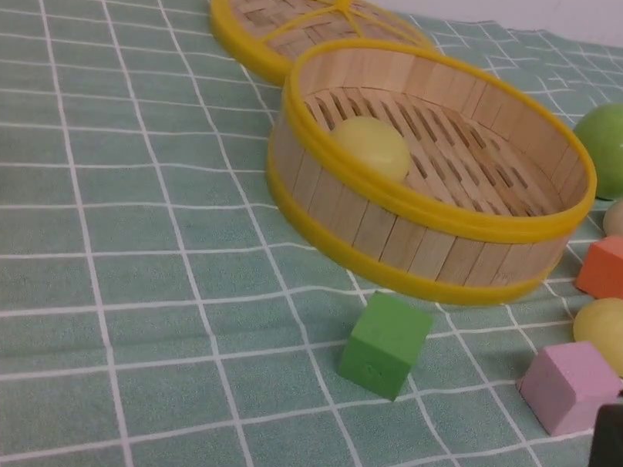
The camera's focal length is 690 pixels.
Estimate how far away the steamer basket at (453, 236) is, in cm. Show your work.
Actual size ≈ 19.6 cm
Opposite edges: (282, 103), (565, 245)
Apparent size = √((565 - 282)² + (245 - 103)²) = 317 px
Depth = focal length · actual size / apparent size = 690 · 19.6 / 317 = 42.7 cm
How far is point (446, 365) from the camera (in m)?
0.385
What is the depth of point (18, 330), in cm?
31.2
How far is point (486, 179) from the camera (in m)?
0.503
